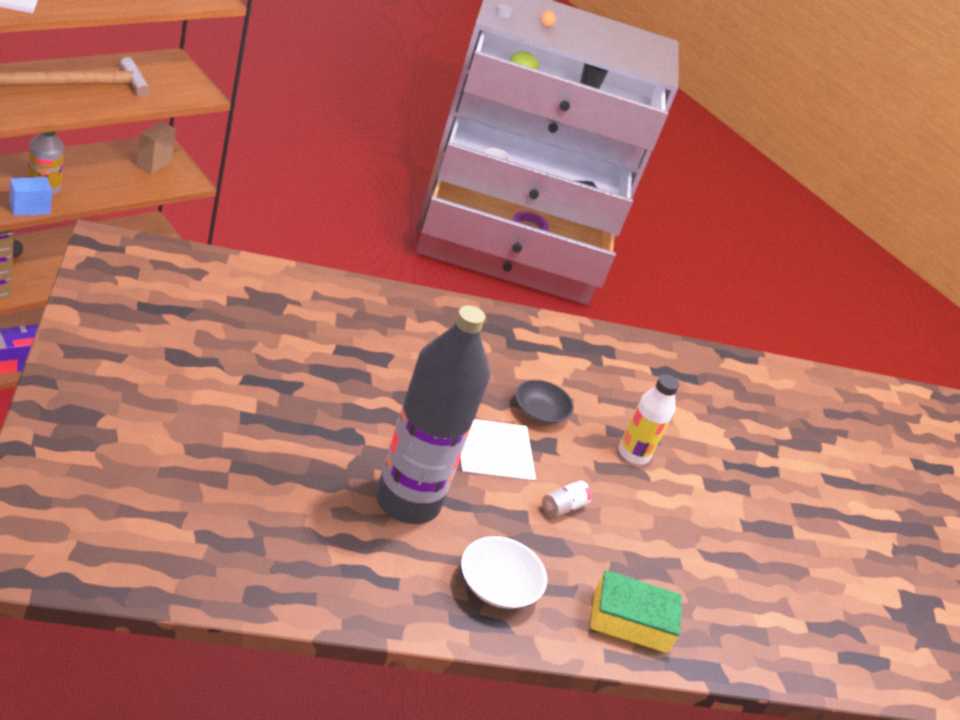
> Checking: how far is the sponge at (636, 611) from the bottle at (649, 421)?
0.31 m
> how far is it the tile at (498, 451) to the point at (720, 205)
2.73 m
> How much distance separates the camera from the tile at (498, 451)?
1.72 m
> Is the bowl at (503, 572) set back farther from the camera than the point at (888, 510)?
nope
